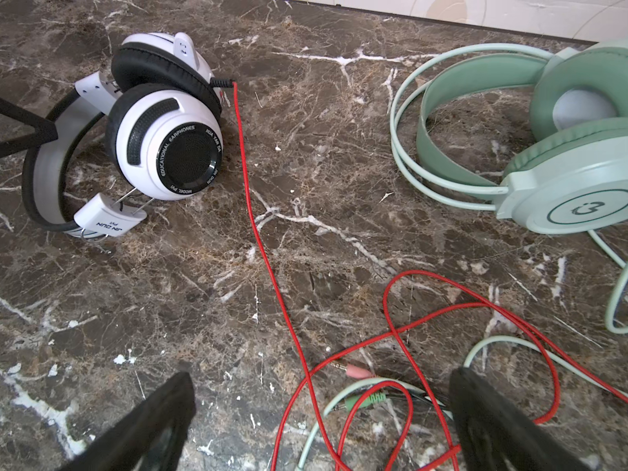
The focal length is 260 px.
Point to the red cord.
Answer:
(250, 203)

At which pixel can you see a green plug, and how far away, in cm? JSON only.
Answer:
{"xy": [370, 400], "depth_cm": 21.5}

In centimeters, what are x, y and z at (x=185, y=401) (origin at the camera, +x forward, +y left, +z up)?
(9.2, 4.3, -5.2)

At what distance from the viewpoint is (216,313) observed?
0.841ft

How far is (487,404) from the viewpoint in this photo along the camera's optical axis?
0.073 metres

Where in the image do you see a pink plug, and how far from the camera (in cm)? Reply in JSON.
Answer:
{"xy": [356, 371], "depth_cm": 22.2}

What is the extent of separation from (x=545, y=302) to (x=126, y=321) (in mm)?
391

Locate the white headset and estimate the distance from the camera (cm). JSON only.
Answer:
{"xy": [167, 151], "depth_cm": 23.3}

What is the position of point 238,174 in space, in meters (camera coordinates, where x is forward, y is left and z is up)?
(0.306, 0.085, 0.066)

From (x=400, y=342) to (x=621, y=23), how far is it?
47.8cm

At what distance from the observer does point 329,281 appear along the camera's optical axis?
0.255 m

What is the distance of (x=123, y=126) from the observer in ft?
0.736

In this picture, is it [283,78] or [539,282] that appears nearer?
[539,282]

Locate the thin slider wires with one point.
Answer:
(125,197)

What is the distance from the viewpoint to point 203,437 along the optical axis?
22.5cm

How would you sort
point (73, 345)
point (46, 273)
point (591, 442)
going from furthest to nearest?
point (46, 273)
point (73, 345)
point (591, 442)

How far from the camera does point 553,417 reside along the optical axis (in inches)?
7.98

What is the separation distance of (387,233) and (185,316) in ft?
0.695

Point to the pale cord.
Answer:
(610, 306)

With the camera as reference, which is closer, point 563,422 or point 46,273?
point 563,422

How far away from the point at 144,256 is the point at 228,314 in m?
0.111

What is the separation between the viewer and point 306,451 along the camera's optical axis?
208 millimetres

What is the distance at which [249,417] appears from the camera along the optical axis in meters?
0.226
